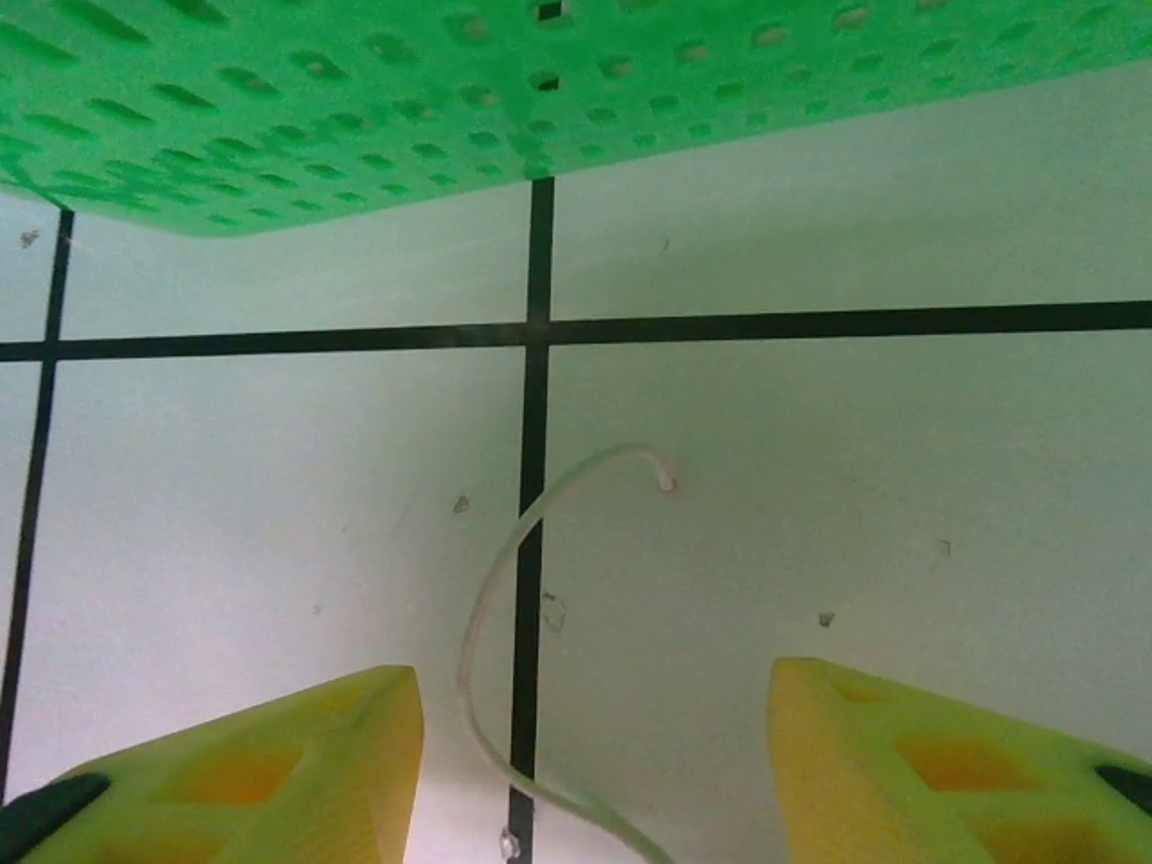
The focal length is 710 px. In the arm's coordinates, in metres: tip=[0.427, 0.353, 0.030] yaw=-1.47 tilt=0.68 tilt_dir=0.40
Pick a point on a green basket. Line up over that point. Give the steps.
Green basket: pixel (245, 152)
Where the gripper would land: (612, 685)
Gap right in the image ≈ -0.038 m
Gap up in the image ≈ 0.069 m
Image right, in the arm's axes = (cos(yaw), sin(yaw)) = (cos(-1.47), sin(-1.47)) = (0.101, -0.995)
Image up, in the arm's axes = (-sin(yaw), cos(yaw)) = (0.995, 0.101)
Move = gap right × image right + gap up × image up = -0.038 × (0.101, -0.995) + 0.069 × (0.995, 0.101) = (0.065, 0.045) m
Target = tip + move = (0.427, 0.353) + (0.065, 0.045) = (0.492, 0.398) m
Length of the move = √(0.065² + 0.045²) = 0.079 m
Lined up to begin with (within 0.02 m)? 0.079 ≥ 0.02, so no
